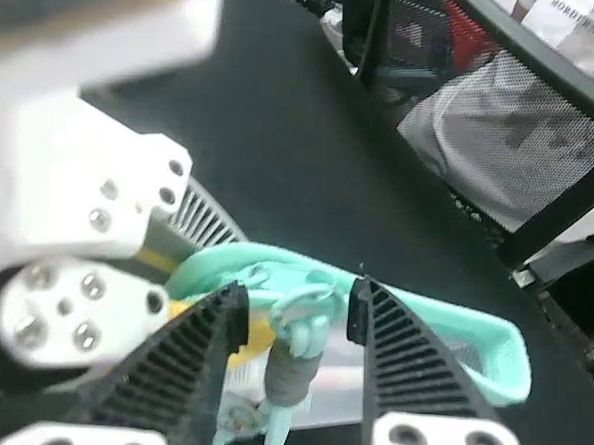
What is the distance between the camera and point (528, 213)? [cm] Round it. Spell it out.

fifty-eight centimetres

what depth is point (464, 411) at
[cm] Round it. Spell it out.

eight centimetres

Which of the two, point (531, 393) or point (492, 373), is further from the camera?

point (531, 393)

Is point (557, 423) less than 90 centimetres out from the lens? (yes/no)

yes

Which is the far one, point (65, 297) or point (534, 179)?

point (534, 179)

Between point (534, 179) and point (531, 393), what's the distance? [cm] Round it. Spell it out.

twenty-six centimetres

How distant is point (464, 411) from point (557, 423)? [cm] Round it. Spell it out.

forty-one centimetres

